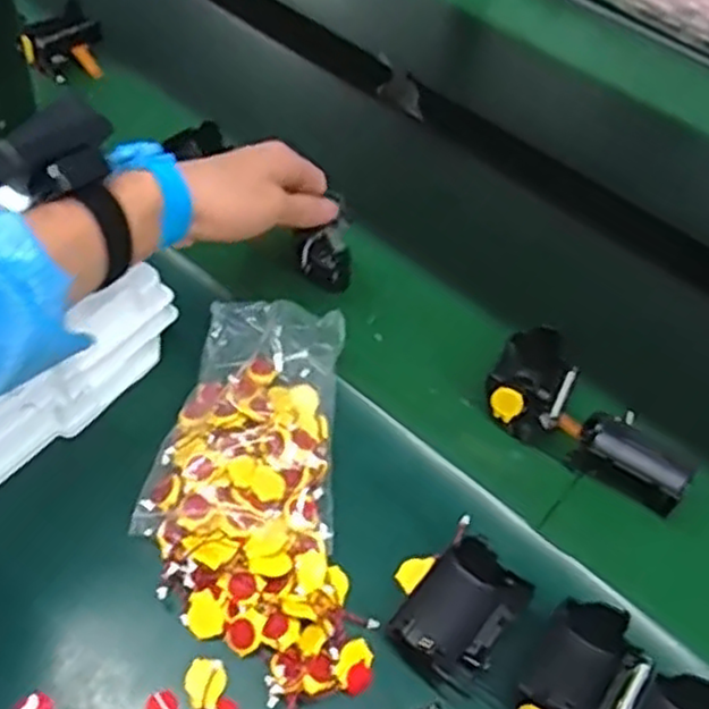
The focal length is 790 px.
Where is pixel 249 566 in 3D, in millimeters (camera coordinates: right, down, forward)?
(-57, 116, 428)

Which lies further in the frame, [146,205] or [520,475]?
[520,475]

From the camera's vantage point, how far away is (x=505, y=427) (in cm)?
52.6

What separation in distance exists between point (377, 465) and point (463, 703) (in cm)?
14.4

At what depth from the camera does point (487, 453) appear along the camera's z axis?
1.768 feet

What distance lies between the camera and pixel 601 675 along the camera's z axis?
0.406 m

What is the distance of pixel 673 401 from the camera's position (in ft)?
2.795

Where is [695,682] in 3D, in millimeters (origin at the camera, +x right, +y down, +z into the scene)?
(172, 165, 396)

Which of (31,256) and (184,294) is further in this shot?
(184,294)

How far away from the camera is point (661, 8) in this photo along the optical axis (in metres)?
0.902

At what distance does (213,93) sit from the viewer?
40.27 inches

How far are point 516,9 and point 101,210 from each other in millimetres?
785

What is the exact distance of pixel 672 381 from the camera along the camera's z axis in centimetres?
85.4

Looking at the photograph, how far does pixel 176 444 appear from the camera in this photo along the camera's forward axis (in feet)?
1.535

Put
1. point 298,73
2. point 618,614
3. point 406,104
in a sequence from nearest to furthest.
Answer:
point 618,614 < point 406,104 < point 298,73

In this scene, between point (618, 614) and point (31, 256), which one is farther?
point (618, 614)

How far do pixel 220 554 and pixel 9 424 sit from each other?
14.4cm

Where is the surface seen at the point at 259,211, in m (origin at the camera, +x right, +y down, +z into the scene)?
(-0.058, -0.087, 0.482)

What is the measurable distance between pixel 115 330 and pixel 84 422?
0.202ft

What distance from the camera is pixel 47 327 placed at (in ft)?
1.225

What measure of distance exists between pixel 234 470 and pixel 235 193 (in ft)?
0.538

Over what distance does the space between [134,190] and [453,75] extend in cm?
79.5

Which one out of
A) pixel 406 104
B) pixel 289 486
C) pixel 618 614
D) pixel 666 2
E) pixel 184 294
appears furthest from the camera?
pixel 666 2
